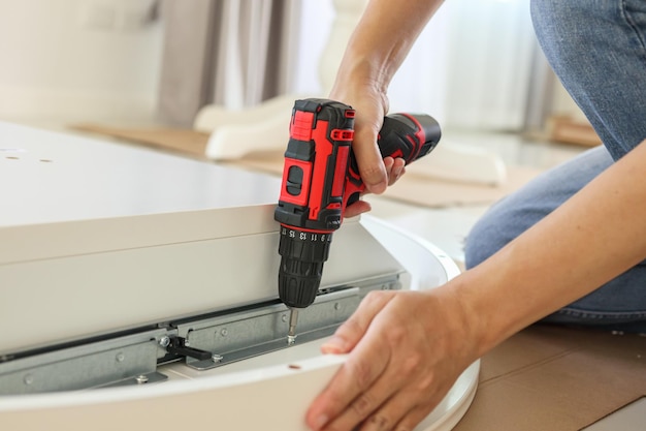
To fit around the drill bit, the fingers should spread 0.5 cm.
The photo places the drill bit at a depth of 113.6 cm.
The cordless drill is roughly 6.4 cm across.
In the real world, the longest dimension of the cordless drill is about 19.5 cm.
